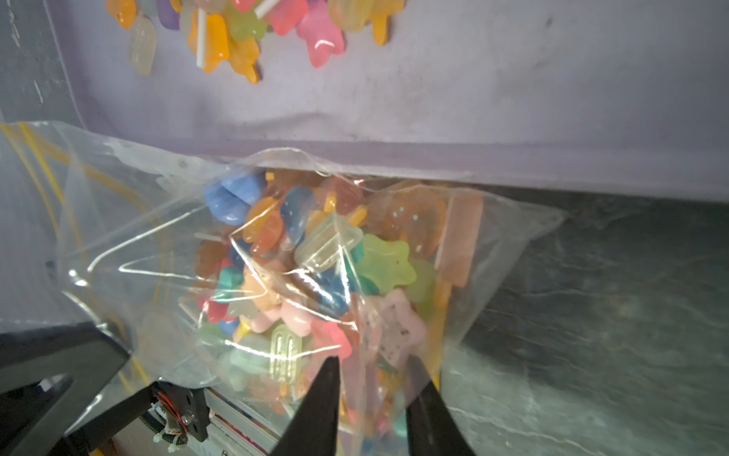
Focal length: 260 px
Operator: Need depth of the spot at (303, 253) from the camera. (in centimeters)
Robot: Maybe 9.3 cm.
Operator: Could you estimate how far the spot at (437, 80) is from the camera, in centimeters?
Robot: It's roughly 8.3 cm from the lens.
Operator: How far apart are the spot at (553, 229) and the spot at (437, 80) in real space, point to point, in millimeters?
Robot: roughly 57 mm
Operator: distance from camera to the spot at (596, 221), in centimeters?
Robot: The spot at (596, 221) sits about 7.6 cm away.
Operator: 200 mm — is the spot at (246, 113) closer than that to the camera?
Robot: yes
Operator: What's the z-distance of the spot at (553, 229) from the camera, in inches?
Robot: Maybe 3.2 in.
